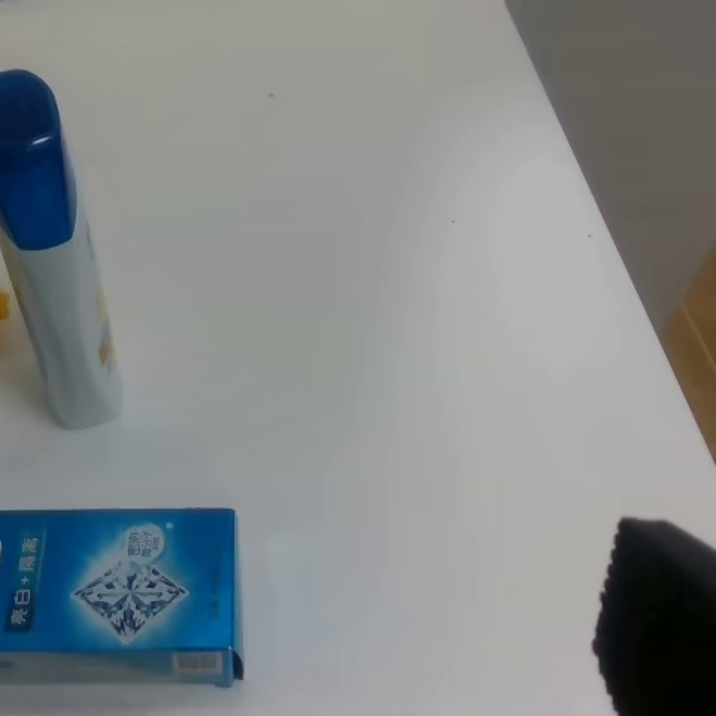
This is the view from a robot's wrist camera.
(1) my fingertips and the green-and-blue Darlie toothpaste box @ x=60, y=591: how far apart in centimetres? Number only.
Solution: 24.4
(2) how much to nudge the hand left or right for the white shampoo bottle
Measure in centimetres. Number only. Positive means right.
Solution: -6.6
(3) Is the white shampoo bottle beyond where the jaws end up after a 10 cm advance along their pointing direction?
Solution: Yep.
